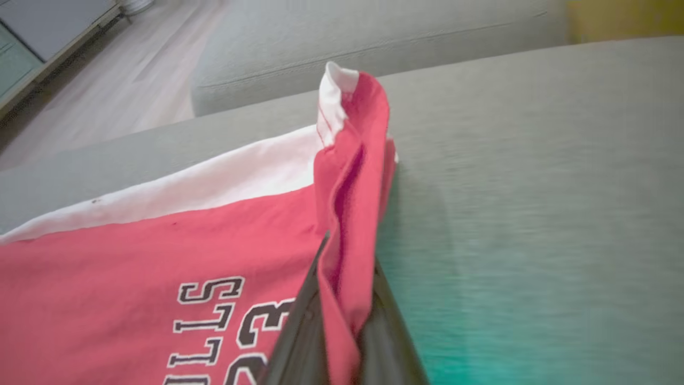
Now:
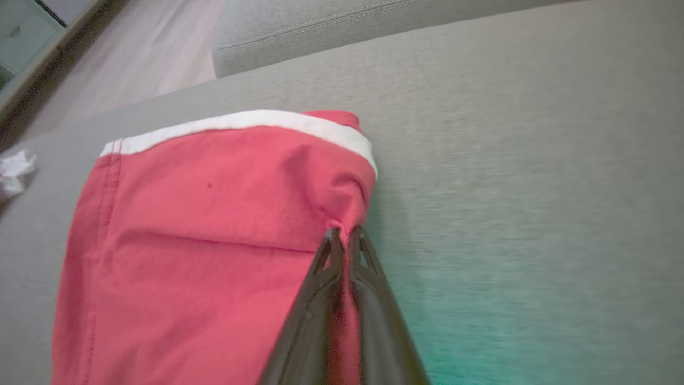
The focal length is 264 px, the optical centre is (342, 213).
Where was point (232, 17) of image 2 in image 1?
[213, 57]
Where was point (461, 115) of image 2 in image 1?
[464, 161]
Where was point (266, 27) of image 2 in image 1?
[249, 67]
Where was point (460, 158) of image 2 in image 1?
[470, 209]
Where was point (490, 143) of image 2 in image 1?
[502, 191]
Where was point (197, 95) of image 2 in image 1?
[170, 135]
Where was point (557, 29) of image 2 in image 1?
[549, 71]
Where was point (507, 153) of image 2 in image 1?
[523, 203]
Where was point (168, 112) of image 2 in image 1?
[135, 152]
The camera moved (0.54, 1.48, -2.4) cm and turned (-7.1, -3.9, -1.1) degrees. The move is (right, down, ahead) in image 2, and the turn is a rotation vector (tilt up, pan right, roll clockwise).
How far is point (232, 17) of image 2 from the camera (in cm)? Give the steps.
In image 1: (213, 57)
Lens distortion: small
Corrected for the turn = (213, 57) rotated by (7.1, 3.9, 1.1) degrees = (228, 13)
Parallax in x = 228 - 232 = -4 px, too small to triangulate
Depth by eye ~ 42.5 cm
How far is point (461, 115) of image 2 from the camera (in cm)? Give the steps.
In image 1: (464, 161)
Lens distortion: small
Corrected for the turn = (464, 161) rotated by (7.1, 3.9, 1.1) degrees = (493, 126)
Parallax in x = 493 - 461 = 32 px
Pixels from centre = 493 - 342 = 151 px
Depth = (focal length * move right - pixels from centre * move ahead) / parallax = (264 * 0.54 - 151 * (-2.4)) / 32 = (142.56 - (-362.4)) / 32 = 504.96 / 32 = 15.8 cm
